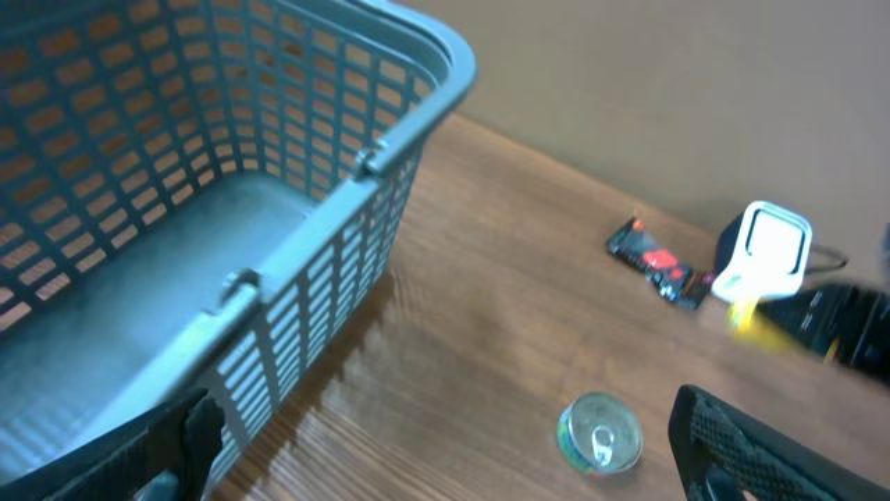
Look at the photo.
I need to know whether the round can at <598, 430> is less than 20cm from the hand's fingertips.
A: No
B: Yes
A

